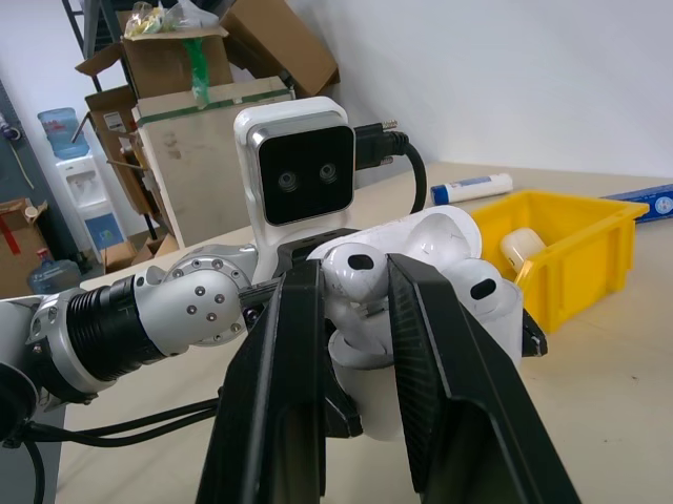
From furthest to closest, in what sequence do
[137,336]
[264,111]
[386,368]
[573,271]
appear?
[573,271] → [137,336] → [264,111] → [386,368]

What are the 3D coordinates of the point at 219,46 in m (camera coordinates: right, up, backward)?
(-0.315, 0.569, -1.134)

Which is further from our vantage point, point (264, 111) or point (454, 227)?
point (264, 111)

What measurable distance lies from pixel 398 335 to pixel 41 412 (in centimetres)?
27.5

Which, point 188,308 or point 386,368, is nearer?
point 386,368

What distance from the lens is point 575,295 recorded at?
13.87 inches

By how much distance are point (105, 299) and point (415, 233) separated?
0.703 ft

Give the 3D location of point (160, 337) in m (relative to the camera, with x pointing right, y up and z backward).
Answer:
(-0.109, -0.055, -0.258)

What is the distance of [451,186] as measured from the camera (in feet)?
2.36

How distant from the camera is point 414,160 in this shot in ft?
0.74

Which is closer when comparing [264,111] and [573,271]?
[264,111]

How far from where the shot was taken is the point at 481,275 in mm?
111

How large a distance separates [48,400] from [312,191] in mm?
219

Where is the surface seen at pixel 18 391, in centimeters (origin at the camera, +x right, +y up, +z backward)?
(-18.4, -8.3, -23.7)

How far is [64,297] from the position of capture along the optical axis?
0.26 m

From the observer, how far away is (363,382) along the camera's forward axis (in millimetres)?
106

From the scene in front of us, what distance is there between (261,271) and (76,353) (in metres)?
0.13

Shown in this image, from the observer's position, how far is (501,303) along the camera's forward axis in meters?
0.11

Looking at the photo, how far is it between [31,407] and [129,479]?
9.9 centimetres

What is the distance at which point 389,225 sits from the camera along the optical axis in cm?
13.0

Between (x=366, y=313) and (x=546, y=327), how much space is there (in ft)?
0.96

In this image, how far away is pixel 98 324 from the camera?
0.25 metres

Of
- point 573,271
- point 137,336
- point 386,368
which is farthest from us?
point 573,271
